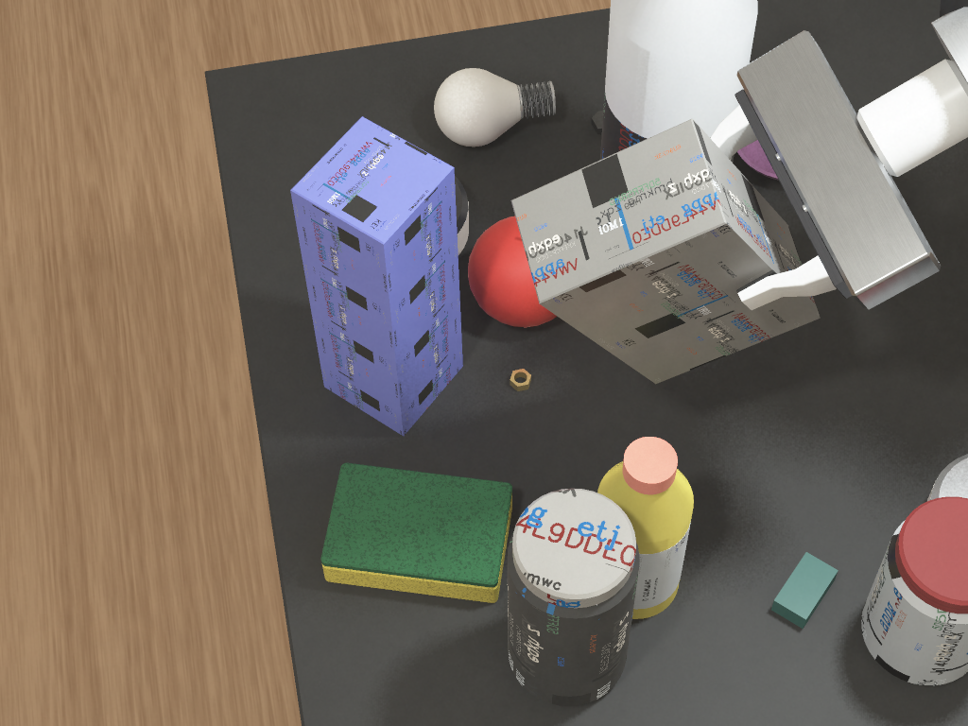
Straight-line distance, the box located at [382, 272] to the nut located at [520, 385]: 198mm.
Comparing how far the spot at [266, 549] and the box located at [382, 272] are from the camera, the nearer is the box located at [382, 272].
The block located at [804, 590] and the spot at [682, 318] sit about 227mm from each other.
